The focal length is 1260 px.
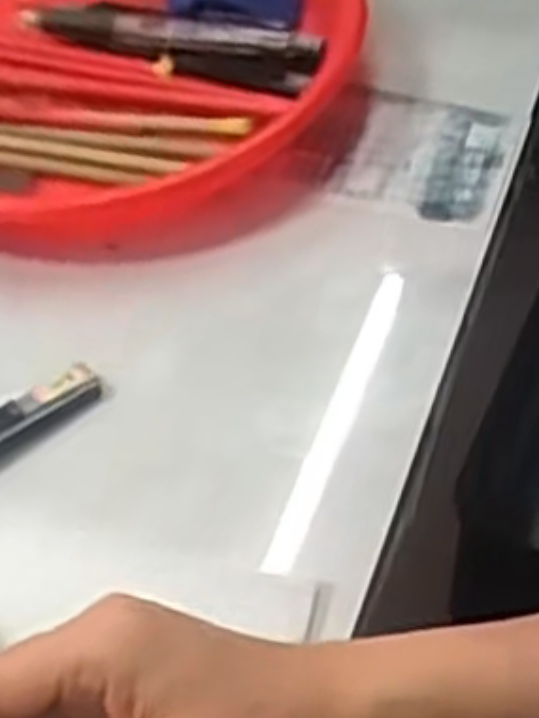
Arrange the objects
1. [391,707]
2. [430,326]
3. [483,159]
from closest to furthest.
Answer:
1. [391,707]
2. [430,326]
3. [483,159]

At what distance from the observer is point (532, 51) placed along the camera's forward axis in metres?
0.61

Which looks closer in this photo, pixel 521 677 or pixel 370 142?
pixel 521 677

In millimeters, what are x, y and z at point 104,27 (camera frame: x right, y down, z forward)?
(-76, -154, 600)

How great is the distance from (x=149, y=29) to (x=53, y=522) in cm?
26.1

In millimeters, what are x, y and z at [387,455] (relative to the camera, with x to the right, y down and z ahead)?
(43, 35, 460)

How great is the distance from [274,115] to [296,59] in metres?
0.04

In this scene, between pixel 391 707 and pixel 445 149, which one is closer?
pixel 391 707

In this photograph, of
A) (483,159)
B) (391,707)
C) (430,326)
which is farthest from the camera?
(483,159)

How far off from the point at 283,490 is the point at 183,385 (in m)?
0.07

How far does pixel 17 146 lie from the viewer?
0.57 meters

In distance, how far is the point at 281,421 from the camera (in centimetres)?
47.6

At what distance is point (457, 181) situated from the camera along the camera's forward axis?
55.3 cm

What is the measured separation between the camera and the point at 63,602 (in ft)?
1.39

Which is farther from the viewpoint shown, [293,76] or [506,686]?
[293,76]

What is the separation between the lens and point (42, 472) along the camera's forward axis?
0.46 meters

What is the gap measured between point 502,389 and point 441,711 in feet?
1.26

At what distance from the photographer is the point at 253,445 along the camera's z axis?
0.47 m

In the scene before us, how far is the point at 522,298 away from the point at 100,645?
0.46 m

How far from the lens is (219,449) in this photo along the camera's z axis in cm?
47.0

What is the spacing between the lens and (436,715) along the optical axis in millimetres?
354

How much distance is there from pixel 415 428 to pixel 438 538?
194mm

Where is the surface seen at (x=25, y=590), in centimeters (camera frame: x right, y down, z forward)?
(-8.1, 7.8, 42.3)
